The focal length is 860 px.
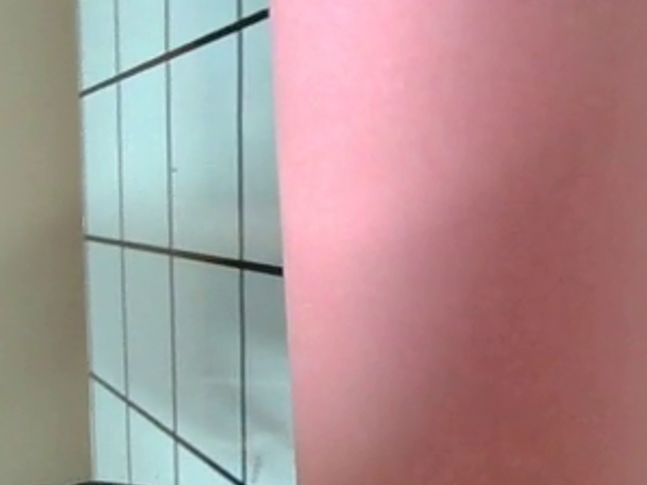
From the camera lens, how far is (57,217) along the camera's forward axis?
679mm

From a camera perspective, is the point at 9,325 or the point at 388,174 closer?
the point at 388,174

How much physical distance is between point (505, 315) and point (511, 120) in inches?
0.47

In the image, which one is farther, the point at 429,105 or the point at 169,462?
the point at 169,462

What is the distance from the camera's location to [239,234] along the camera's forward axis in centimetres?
38.3

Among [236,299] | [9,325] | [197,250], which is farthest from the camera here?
[9,325]

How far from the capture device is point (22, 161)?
26.44 inches

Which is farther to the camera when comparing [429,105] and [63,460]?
[63,460]

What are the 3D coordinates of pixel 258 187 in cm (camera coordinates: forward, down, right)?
(36.2, -2.2, -2.5)

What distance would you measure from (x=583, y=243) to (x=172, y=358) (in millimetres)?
438

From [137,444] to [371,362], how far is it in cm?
52.0

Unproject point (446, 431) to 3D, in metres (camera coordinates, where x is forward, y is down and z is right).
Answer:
(0.054, 0.012, 0.008)

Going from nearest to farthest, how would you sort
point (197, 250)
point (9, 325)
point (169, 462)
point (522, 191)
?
point (522, 191) → point (197, 250) → point (169, 462) → point (9, 325)

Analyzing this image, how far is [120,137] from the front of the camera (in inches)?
21.91

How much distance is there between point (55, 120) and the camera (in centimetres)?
67.8

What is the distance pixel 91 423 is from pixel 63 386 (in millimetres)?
37

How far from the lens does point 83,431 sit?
27.10 inches

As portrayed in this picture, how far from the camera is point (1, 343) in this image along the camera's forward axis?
668mm

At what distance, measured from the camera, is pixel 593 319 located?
5.4cm

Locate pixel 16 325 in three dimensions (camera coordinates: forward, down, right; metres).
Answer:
(0.672, 0.064, -0.225)

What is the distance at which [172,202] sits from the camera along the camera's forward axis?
0.467 metres

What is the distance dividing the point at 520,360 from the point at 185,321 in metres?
0.412

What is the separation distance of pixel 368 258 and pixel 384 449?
1.3cm
